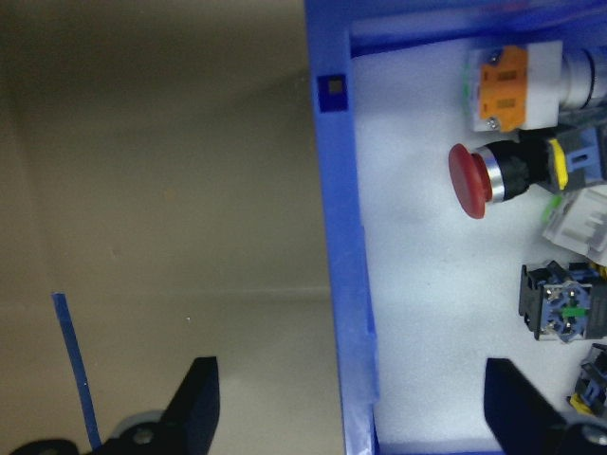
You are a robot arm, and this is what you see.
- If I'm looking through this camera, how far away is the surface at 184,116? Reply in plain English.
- I'd say 259 mm.
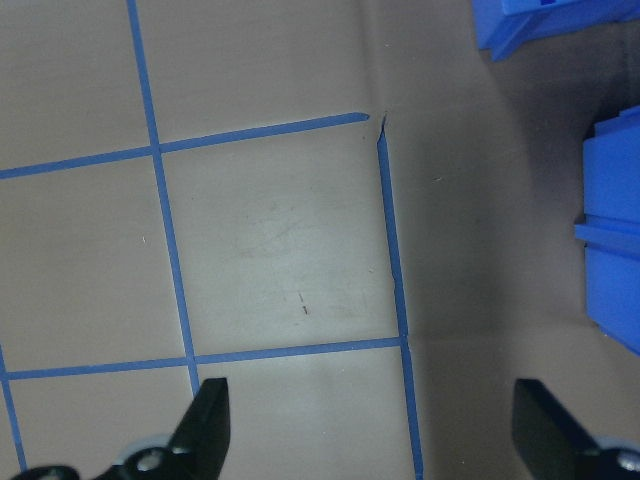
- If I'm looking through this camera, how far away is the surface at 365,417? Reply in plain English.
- I'd say 503 mm.
